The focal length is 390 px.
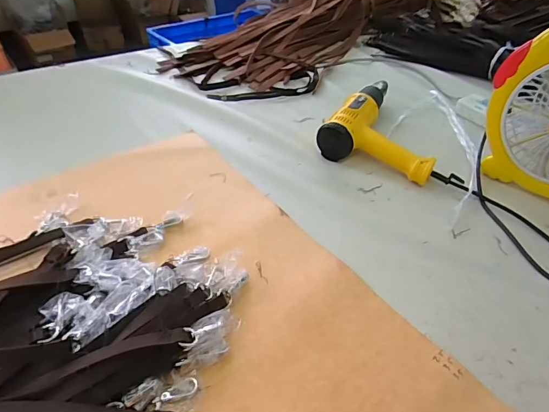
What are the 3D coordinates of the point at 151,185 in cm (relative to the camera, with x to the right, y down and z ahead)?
(-19.3, -3.2, 64.9)

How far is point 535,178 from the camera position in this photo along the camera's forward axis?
23.24 inches

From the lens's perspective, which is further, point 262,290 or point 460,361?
point 262,290

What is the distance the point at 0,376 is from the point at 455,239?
1.791 ft

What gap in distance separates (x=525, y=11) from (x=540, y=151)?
957 millimetres

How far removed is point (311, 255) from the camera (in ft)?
1.714

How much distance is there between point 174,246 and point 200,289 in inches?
4.54

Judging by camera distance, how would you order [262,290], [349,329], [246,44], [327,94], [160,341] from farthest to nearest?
[246,44], [327,94], [262,290], [349,329], [160,341]

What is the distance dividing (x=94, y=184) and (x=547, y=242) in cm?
68.7

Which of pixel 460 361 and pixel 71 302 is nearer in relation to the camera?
pixel 460 361

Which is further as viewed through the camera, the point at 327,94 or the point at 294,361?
the point at 327,94

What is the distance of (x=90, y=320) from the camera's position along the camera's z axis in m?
0.425

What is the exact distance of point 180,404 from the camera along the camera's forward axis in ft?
1.242

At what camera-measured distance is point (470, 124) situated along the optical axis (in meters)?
0.756

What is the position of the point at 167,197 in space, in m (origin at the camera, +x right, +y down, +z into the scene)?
(-0.163, -0.014, 0.629)

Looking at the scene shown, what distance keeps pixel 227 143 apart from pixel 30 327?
418 mm

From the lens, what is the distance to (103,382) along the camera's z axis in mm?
368

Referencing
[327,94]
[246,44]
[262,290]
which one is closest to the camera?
[262,290]

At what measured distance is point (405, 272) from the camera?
0.504 meters

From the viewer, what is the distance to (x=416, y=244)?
0.534m

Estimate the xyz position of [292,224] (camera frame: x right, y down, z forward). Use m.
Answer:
(0.027, 0.027, 0.568)

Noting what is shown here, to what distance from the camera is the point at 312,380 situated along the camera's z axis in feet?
1.297

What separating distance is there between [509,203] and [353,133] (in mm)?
273
